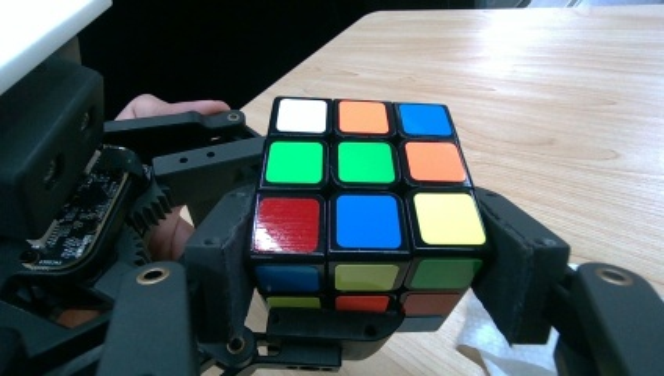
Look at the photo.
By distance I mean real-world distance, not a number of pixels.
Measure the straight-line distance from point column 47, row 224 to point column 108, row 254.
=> 1.9 cm
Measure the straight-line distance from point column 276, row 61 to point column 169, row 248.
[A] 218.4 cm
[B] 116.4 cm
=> [B]
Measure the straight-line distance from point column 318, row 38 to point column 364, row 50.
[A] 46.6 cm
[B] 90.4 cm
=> [B]
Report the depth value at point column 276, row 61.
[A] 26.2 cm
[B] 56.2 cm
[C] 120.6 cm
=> [C]
